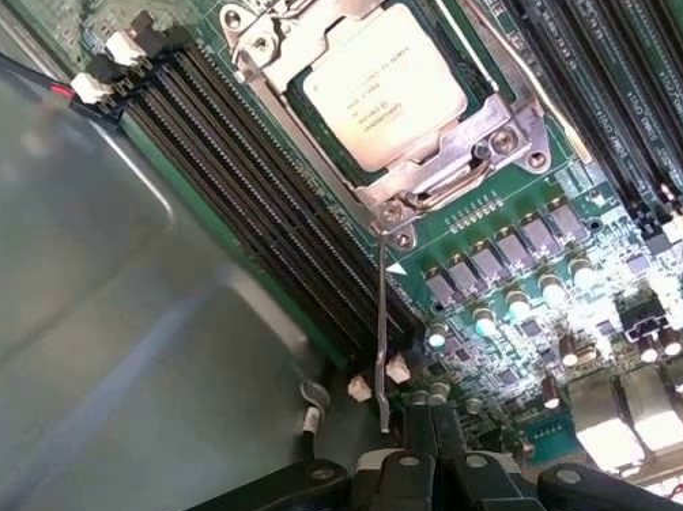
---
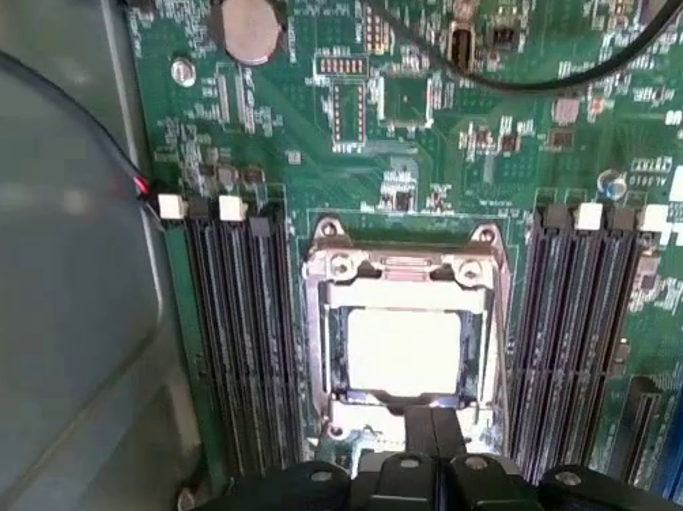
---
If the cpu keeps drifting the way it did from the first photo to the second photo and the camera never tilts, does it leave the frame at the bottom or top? bottom
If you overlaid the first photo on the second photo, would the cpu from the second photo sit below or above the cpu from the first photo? below
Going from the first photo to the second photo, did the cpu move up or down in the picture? down
